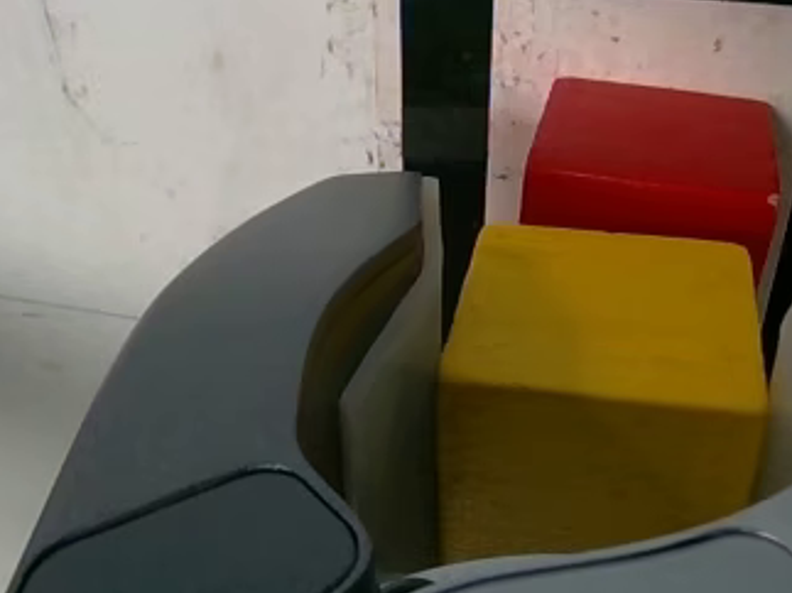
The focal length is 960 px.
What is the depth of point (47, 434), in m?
0.281
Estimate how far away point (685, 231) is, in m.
0.150
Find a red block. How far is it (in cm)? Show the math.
Pixel: (628, 158)
Edges: (535, 136), (778, 196)
Span in pixels = sqrt((778 - 535)^2 + (196 - 136)^2) = 250 px
Actual span ≈ 4.0 cm
Depth = focal length * actual span / span in pixels = 960 * 4.0 / 250 = 15.4 cm
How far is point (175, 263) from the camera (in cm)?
23.2
